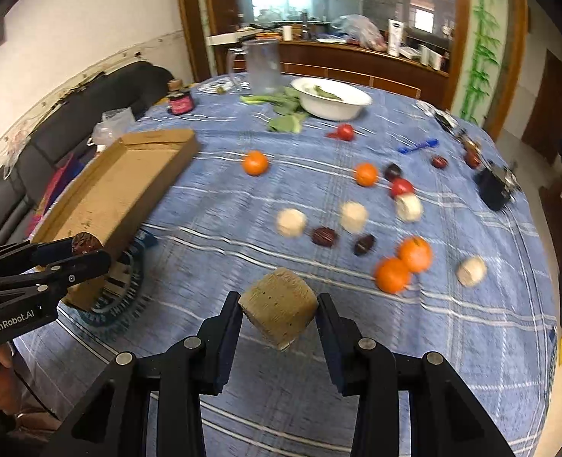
Let me know the depth of pixel (x=374, y=72). Answer in a sentence.
The camera's distance to pixel (x=374, y=72) comes out to 73.4 centimeters.
Let me know the depth of pixel (x=444, y=320). Answer in a sentence.
The camera's distance to pixel (x=444, y=320) comes out to 17.1 centimeters.
Let me know the depth of pixel (x=203, y=370). Answer in a sentence.
The camera's distance to pixel (x=203, y=370) comes out to 6.5 centimeters.
Let me know the depth of pixel (x=428, y=337). Answer in a sentence.
The camera's distance to pixel (x=428, y=337) comes out to 16.3 centimeters.
Let me know the depth of pixel (x=318, y=195). Answer in a sentence.
The camera's distance to pixel (x=318, y=195) comes out to 27.7 centimeters.
Let me know the depth of pixel (x=382, y=298). Answer in a sentence.
The camera's distance to pixel (x=382, y=298) comes out to 19.3 centimeters.
Distance of pixel (x=429, y=356) from the lens? Answer in a sentence.
The z-distance from the camera to pixel (x=429, y=356) is 6.3 centimeters.
Measure the straight-line distance from pixel (x=429, y=356) to pixel (x=428, y=337). Answer in a sentence.
Pixel (x=428, y=337) lies at a distance from pixel (x=429, y=356) of about 13.8 centimeters.
